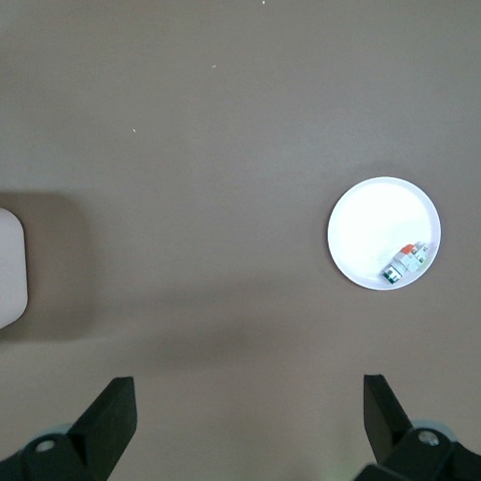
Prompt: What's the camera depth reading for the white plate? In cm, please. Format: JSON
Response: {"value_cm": 64.3}

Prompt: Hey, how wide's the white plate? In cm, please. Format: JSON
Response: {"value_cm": 18.4}

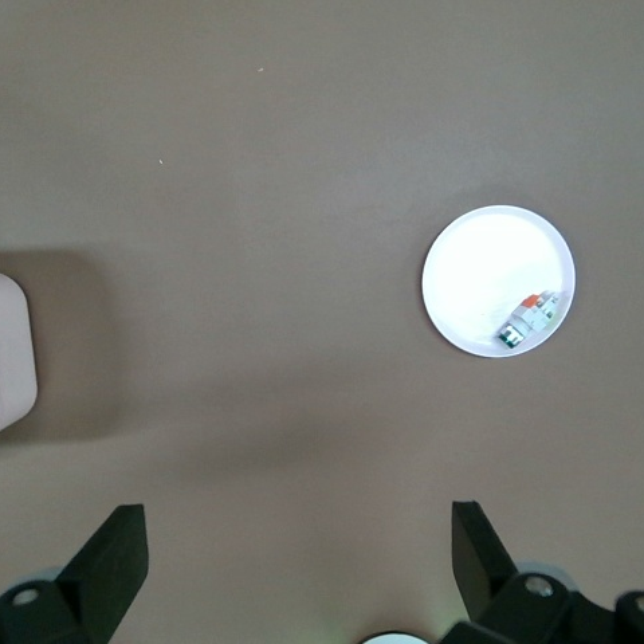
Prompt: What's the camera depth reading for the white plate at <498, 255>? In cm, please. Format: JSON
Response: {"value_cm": 64.1}

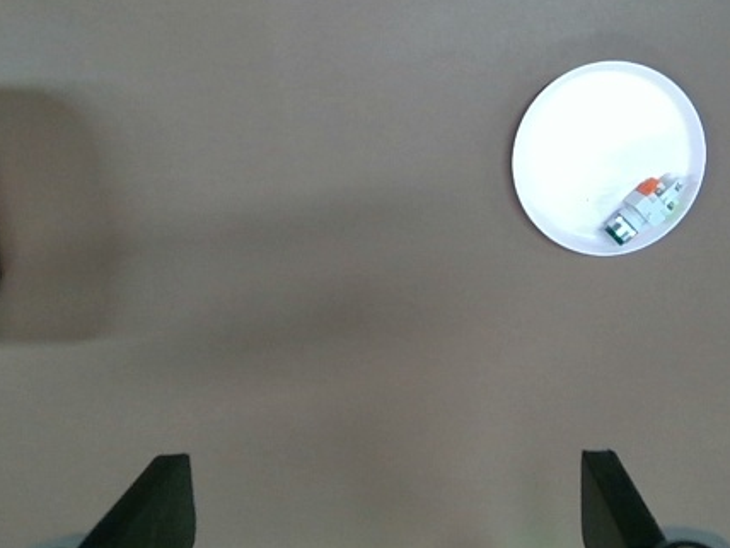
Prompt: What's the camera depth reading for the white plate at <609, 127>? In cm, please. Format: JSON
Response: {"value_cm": 63.4}

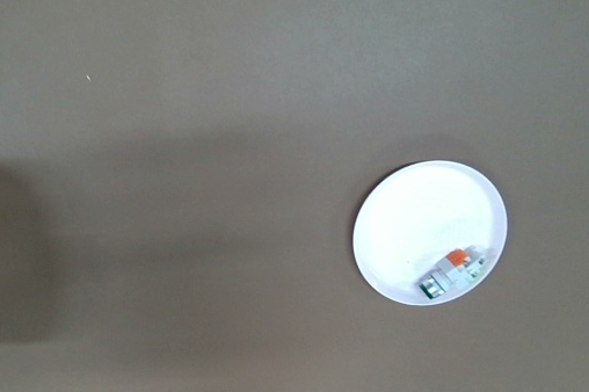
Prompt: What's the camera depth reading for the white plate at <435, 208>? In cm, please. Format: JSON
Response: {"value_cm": 54.9}

